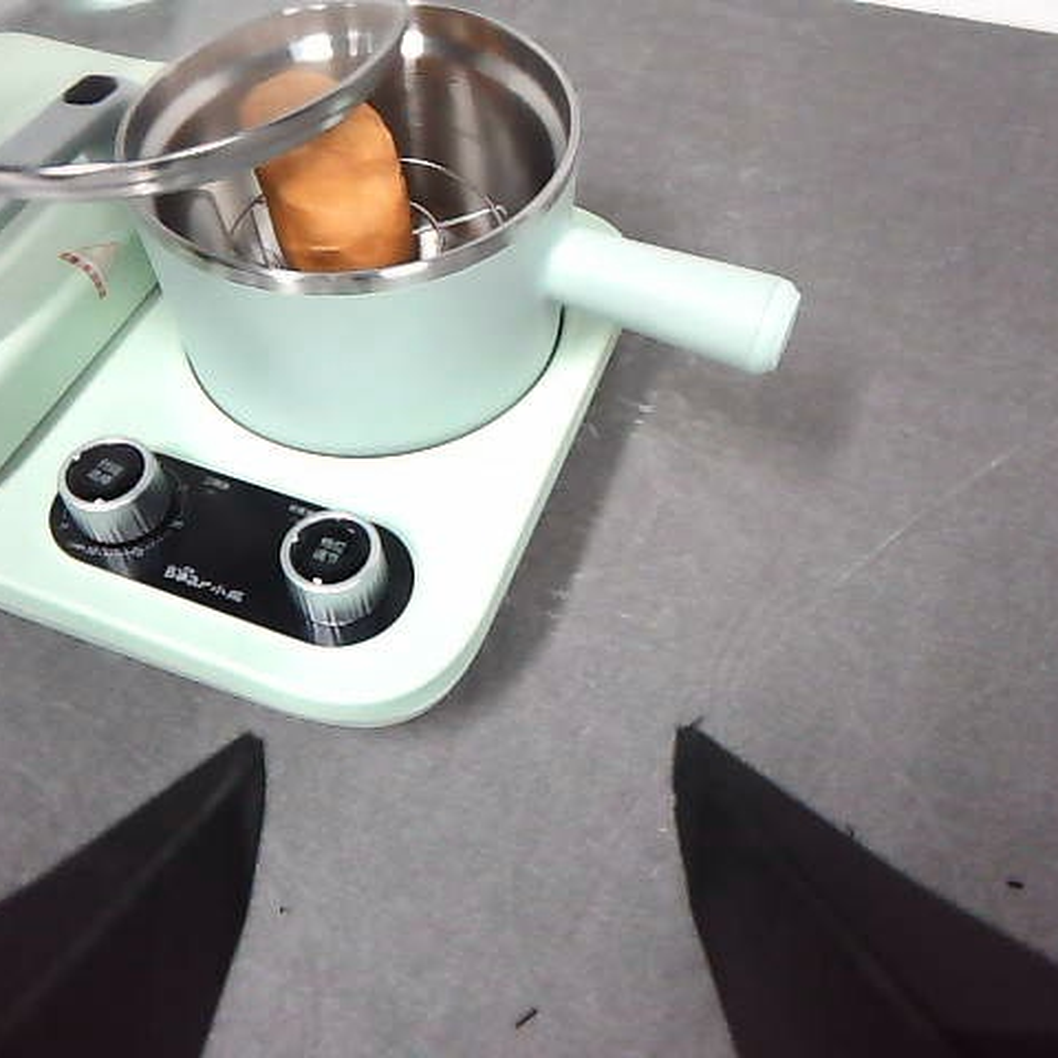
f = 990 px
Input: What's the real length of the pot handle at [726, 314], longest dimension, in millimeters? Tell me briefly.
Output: Judging from the image, the pot handle at [726, 314] is about 81mm long.
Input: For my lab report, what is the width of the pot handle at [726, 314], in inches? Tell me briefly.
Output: From the image, the width of the pot handle at [726, 314] is estimated at 1.1in.
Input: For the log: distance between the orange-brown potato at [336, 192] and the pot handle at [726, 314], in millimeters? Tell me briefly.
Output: The distance of the orange-brown potato at [336, 192] from the pot handle at [726, 314] is about 134mm.
